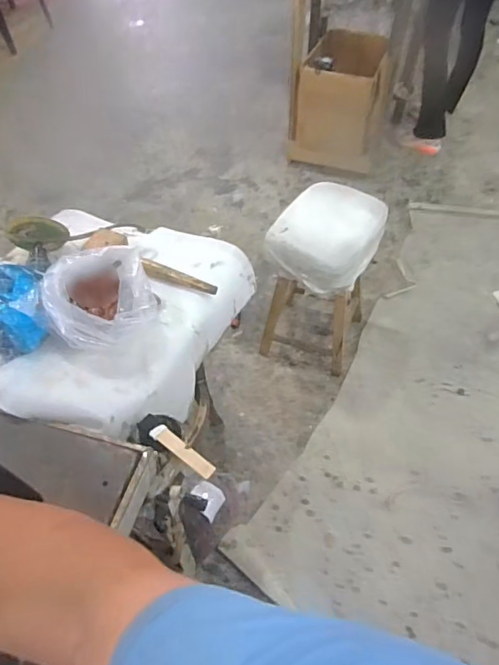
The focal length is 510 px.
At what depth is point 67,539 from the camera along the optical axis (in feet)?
0.977

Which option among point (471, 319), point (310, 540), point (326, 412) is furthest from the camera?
point (471, 319)

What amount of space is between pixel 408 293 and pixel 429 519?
2.782 ft

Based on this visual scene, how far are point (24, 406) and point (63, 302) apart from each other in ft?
0.590

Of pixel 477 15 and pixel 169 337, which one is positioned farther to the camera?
pixel 477 15

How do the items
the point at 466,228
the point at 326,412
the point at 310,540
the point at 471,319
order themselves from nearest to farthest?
1. the point at 310,540
2. the point at 326,412
3. the point at 471,319
4. the point at 466,228

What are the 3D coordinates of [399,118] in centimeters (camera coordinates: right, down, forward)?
(76.6, -109.4, 259.8)

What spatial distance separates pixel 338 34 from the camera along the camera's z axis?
222.7 centimetres

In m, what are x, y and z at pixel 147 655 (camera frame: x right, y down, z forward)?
(-0.047, 0.148, 0.232)

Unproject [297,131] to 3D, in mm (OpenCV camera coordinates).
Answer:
(215, -904, 2280)

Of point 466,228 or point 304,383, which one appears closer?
point 304,383

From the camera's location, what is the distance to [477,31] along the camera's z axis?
7.316ft

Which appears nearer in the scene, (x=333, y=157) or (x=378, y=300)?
(x=378, y=300)

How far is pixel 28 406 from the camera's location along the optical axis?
82.1cm

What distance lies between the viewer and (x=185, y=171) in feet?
8.411

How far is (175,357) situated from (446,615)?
3.147 ft

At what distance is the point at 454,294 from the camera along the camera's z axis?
73.05 inches

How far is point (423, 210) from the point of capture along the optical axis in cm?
216.7

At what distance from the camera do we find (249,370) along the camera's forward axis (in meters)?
1.719

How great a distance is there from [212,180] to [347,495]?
1.612 m

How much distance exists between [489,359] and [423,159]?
115.4cm

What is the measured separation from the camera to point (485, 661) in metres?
1.207

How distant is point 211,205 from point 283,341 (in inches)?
31.75
